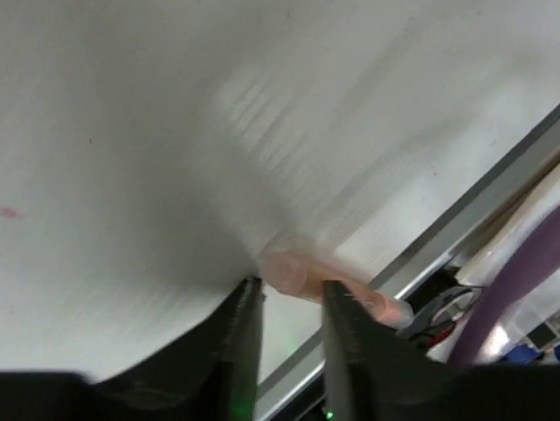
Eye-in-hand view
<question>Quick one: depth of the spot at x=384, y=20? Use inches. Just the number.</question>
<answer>3.7</answer>
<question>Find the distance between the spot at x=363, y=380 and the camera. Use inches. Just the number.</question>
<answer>2.9</answer>
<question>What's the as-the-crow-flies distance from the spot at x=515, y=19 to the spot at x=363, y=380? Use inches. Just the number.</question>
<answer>3.5</answer>
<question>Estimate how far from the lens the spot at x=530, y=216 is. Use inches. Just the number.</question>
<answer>8.8</answer>
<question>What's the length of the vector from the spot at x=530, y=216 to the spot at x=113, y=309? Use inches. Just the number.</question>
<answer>7.2</answer>
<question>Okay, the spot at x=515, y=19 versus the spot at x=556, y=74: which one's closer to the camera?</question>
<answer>spot at x=515, y=19</answer>
